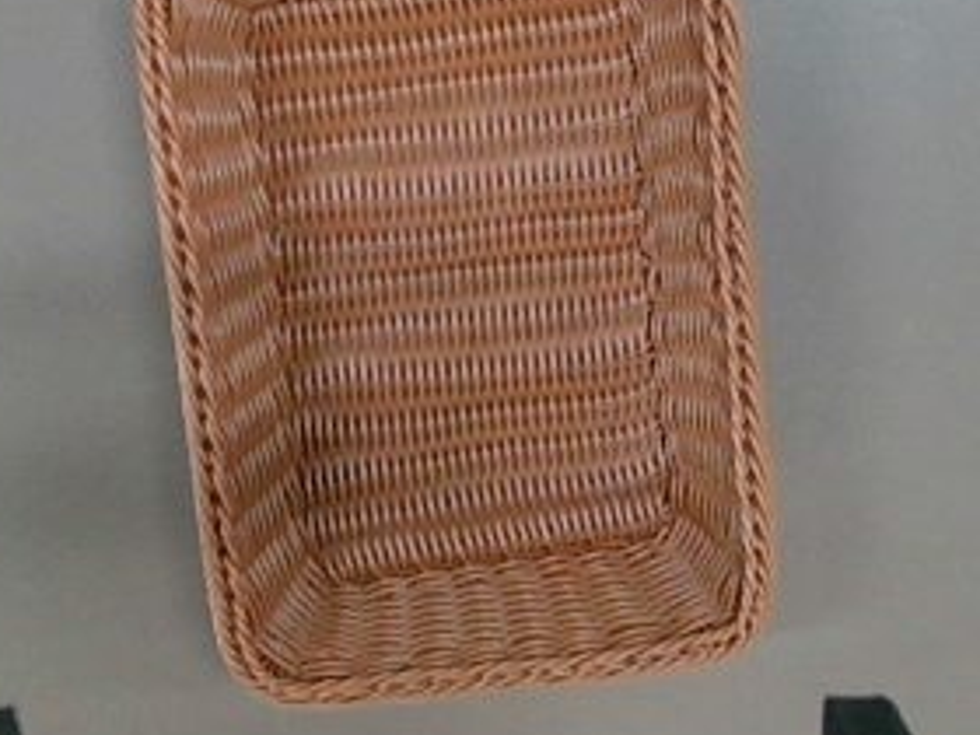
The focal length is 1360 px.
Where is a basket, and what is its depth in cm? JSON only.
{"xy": [449, 113], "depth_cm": 61.2}
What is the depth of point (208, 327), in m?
0.572
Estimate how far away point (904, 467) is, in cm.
63.7
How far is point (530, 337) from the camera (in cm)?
62.6
